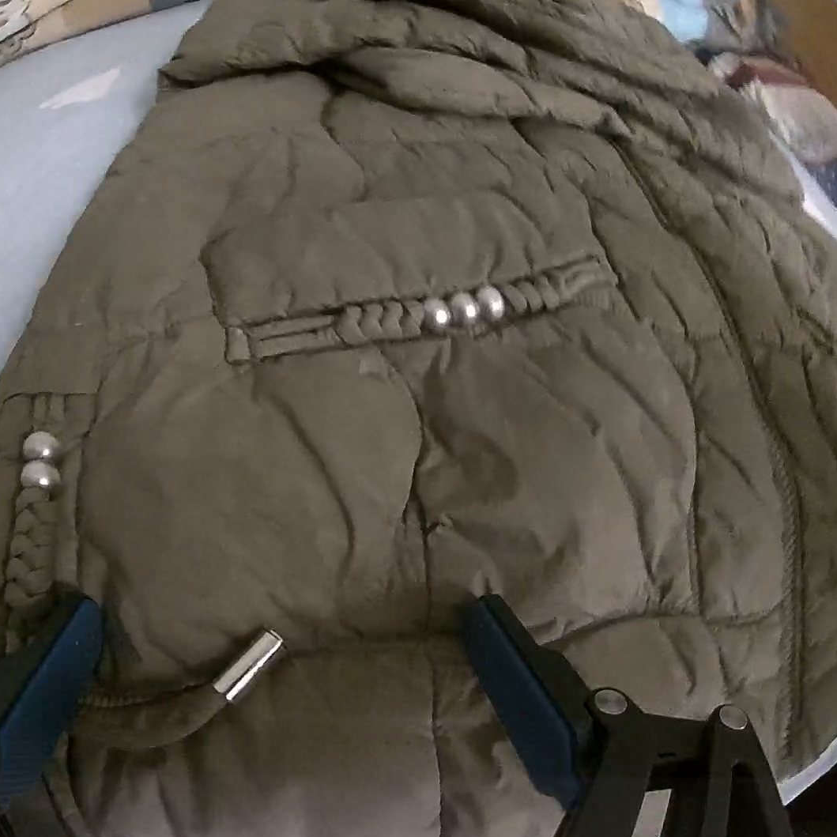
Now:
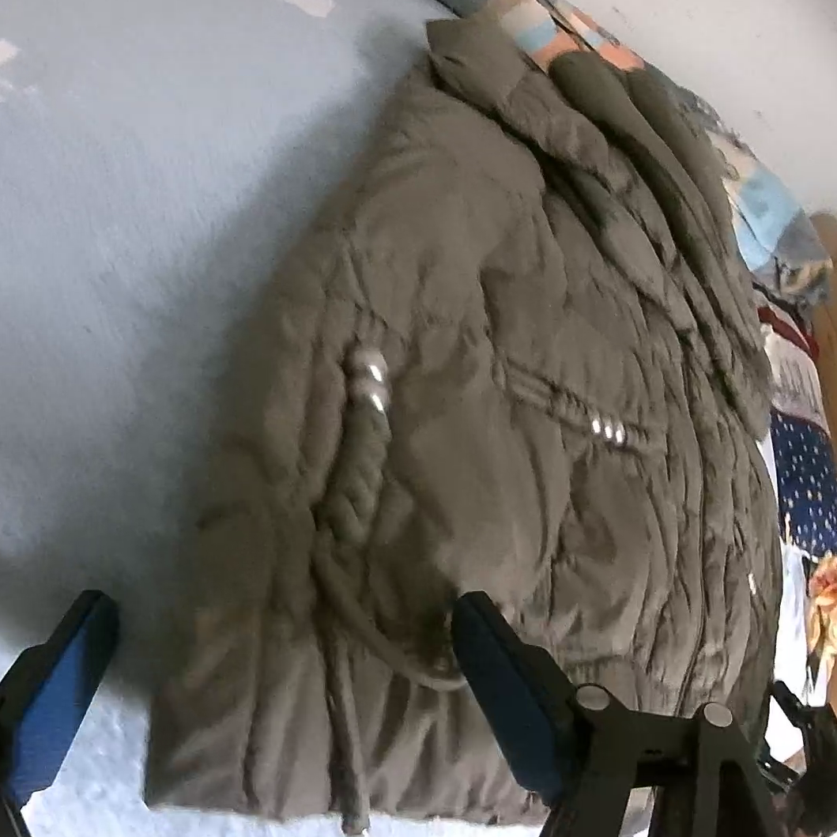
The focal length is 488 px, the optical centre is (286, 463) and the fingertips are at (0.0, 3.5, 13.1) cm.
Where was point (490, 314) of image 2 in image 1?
[214, 288]
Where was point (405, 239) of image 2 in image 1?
[80, 288]
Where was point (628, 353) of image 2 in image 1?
[483, 198]
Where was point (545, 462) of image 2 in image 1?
[311, 417]
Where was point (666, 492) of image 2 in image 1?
[632, 335]
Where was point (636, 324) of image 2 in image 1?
[502, 157]
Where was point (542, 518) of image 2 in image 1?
[331, 491]
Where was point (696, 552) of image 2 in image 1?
[738, 390]
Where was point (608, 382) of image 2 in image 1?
[447, 252]
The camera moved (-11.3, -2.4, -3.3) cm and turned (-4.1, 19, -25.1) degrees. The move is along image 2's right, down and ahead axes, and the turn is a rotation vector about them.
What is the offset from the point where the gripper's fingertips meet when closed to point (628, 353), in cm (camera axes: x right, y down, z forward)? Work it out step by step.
In image 1: (483, 198)
Lens distortion: too large to triangulate
Depth ≈ 19.5 cm
Right of the camera ≈ 17.1 cm
Down from the camera ≈ -5.5 cm
Offset = (right, down, depth) - fingertips = (17.1, -5.5, 19.5) - (0.0, 3.5, 13.1) = (17.1, -9.0, 6.4) cm
If I closed now, would that point be between the fingertips? no
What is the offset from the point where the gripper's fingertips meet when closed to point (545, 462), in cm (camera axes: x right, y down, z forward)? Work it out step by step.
In image 1: (311, 417)
Lens distortion: too large to triangulate
Depth ≈ 15.2 cm
Right of the camera ≈ 9.0 cm
Down from the camera ≈ 0.0 cm
Offset = (right, down, depth) - fingertips = (9.0, 0.0, 15.2) - (0.0, 3.5, 13.1) = (9.0, -3.5, 2.1) cm
If I closed now, would that point be between the fingertips? no
